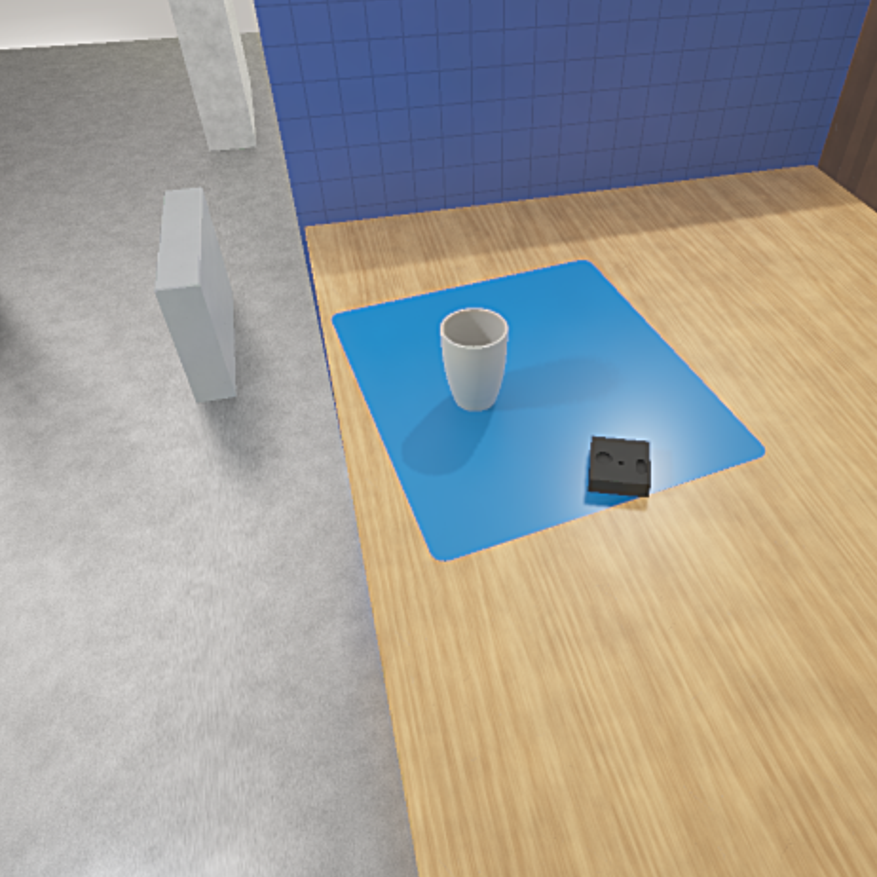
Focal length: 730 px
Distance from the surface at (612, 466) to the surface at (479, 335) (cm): 25.2
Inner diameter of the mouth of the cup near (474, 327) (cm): 7.8
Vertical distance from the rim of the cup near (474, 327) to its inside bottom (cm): 11.4
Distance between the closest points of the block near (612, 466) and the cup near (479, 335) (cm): 14.0
